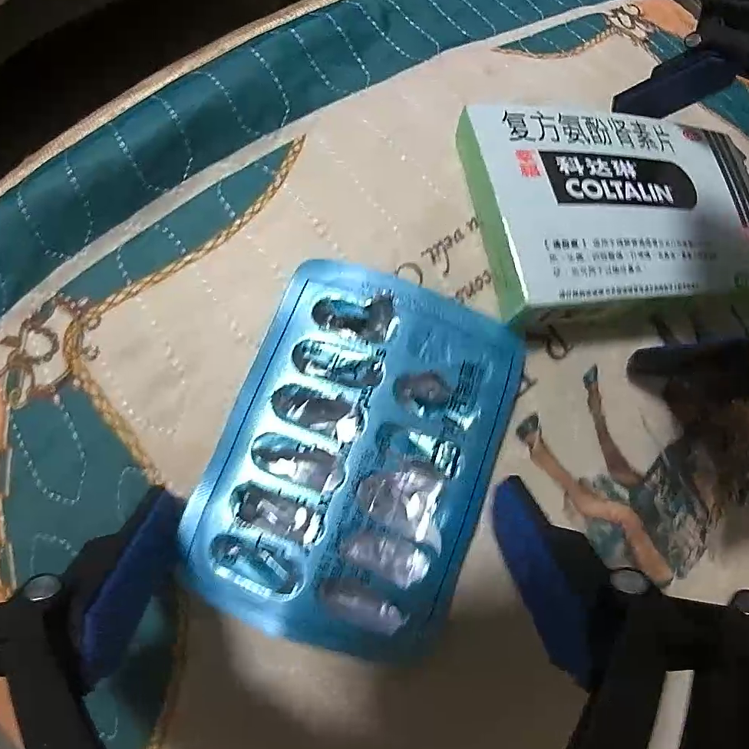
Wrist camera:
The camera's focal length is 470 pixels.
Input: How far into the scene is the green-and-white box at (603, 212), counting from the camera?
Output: 11.9 centimeters
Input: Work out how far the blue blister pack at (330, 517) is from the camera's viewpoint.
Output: 10.8 centimeters
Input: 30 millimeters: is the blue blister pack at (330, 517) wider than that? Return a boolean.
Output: true
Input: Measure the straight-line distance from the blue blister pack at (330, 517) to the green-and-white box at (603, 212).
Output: 11.5 centimeters
